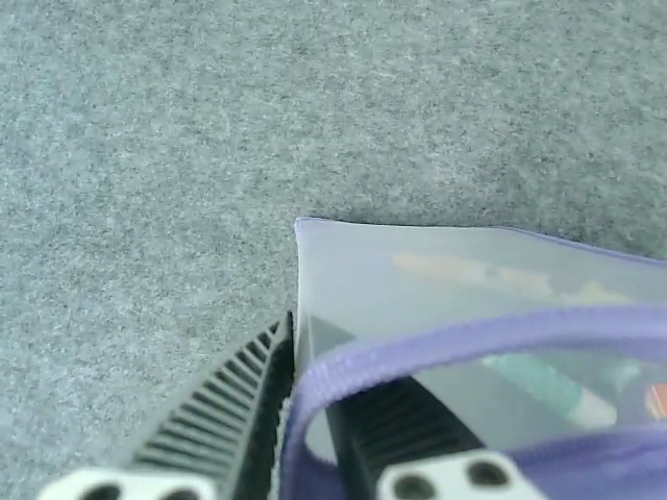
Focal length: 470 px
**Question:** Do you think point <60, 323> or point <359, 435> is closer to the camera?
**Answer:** point <359, 435>

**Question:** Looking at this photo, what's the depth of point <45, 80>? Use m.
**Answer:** 0.328

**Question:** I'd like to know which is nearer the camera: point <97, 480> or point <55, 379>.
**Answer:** point <97, 480>

